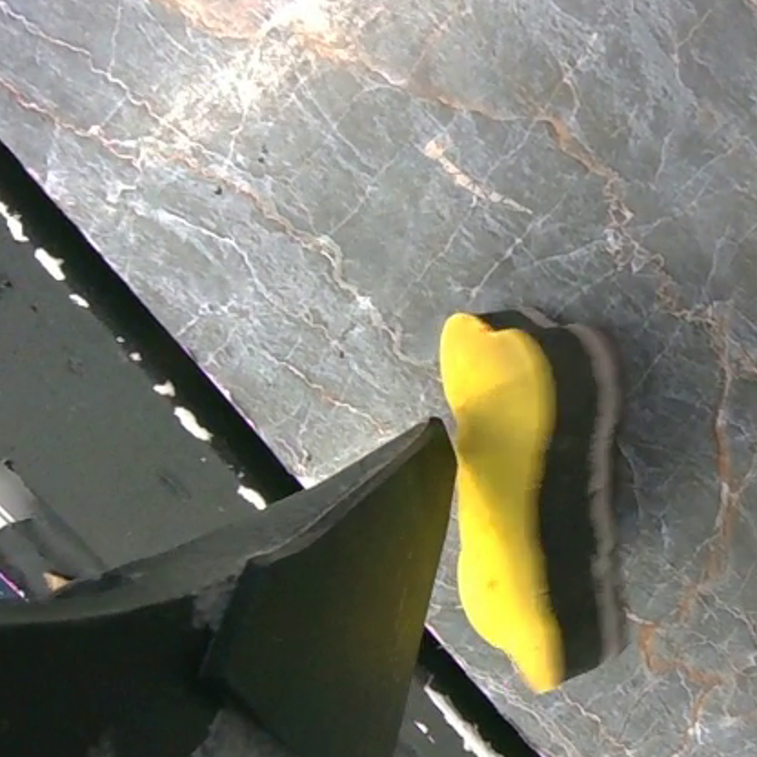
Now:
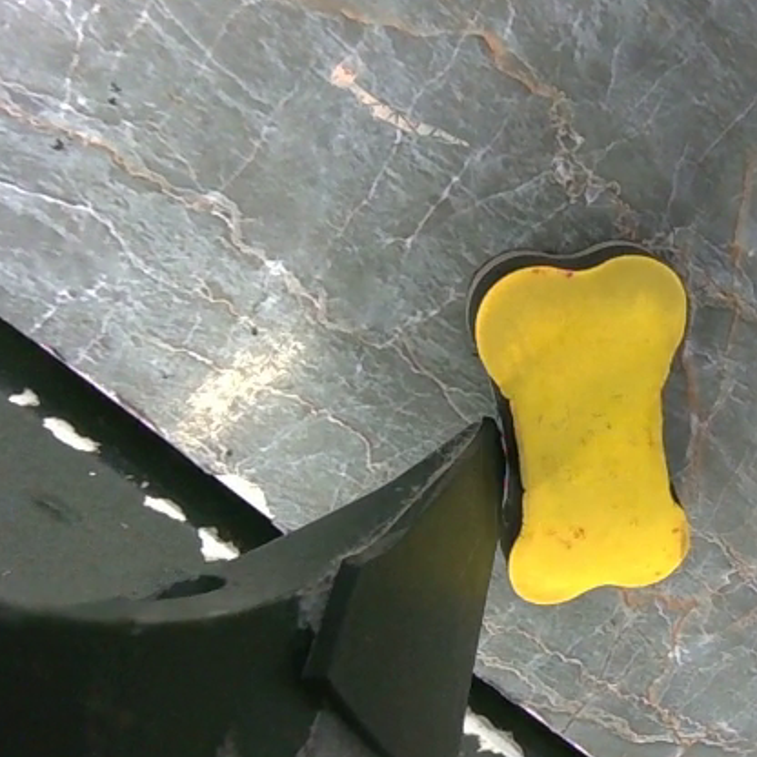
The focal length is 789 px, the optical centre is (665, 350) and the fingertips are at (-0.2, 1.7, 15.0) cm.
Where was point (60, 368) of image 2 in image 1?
[194, 367]
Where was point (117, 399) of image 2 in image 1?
[230, 399]
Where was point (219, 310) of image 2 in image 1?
[316, 333]
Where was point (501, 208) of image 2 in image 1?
[555, 269]
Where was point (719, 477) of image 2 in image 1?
[749, 552]
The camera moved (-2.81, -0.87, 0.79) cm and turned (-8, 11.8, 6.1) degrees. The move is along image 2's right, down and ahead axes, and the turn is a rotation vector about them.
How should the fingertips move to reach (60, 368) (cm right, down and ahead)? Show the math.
Match in image 1: (194, 367)
Lens distortion: small
Corrected for the turn = (194, 367) rotated by (8, -11.8, -6.1) degrees = (-64, 318)
Parallax in x = -64 − 60 = -124 px
Pixels from centre = -64 − 665 = -729 px
Depth = (focal length × move right − pixels from centre × move ahead) / parallax = (789 × (-2.81) − (-729) × 0.79) / (-124) = (-2217.09 − (-575.91)) / (-124) = -1641.18 / (-124) = 13.2 cm
Right of the camera = (x − centre x) × depth / focal length = (60 − 665) × 13.2 / 789 = -10.1 cm
Down from the camera = (y − centre y) × depth / focal length = (368 − 350) × 13.2 / 789 = 0.3 cm
Offset = (right, down, depth) − fingertips = (-10.1, 0.3, 13.2) − (-0.2, 1.7, 15.0) = (-9.9, -1.4, -1.8) cm
Between the fingers? no
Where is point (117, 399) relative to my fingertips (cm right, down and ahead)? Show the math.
Match in image 1: (230, 399)
Lens distortion: small
Corrected for the turn = (230, 399) rotated by (8, -11.8, -6.1) degrees = (-7, 350)
Parallax in x = -7 − 117 = -124 px
Pixels from centre = -7 − 665 = -672 px
Depth = (focal length × move right − pixels from centre × move ahead) / parallax = (789 × (-2.81) − (-672) × 0.79) / (-124) = (-2217.09 − (-530.88)) / (-124) = -1686.21 / (-124) = 13.6 cm
Right of the camera ≈ -9.6 cm
Down from the camera ≈ 0.9 cm
Offset = (right, down, depth) − fingertips = (-9.6, 0.9, 13.6) − (-0.2, 1.7, 15.0) = (-9.4, -0.8, -1.4) cm
Between the fingers? no
